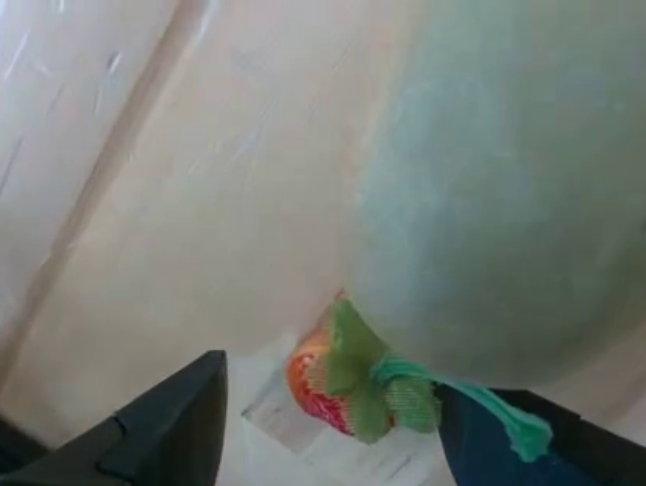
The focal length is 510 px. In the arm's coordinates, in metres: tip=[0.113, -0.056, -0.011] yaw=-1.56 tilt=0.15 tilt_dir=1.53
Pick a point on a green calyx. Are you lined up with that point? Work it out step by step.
Green calyx: at (331, 383)
Going straight down, the gripper lands at: (332, 374)
Gap right in the image: about 0.000 m
Gap up in the image: about 0.003 m
Image right, in the arm's axes = (cos(yaw), sin(yaw)) = (cos(-1.56), sin(-1.56)) = (0.011, -1.000)
Image up, in the arm's axes = (-sin(yaw), cos(yaw)) = (1.000, 0.011)
Move = gap right * image right + gap up * image up = 0.000 * (0.011, -1.000) + 0.003 * (1.000, 0.011) = (0.003, 0.000) m
Goal = tip + move = (0.113, -0.056) + (0.003, 0.000) = (0.116, -0.056) m
Distance to move = sqrt(0.003^2 + 0.000^2) = 0.003 m
Lined up (within 0.02 m)? 0.003 < 0.02, so yes
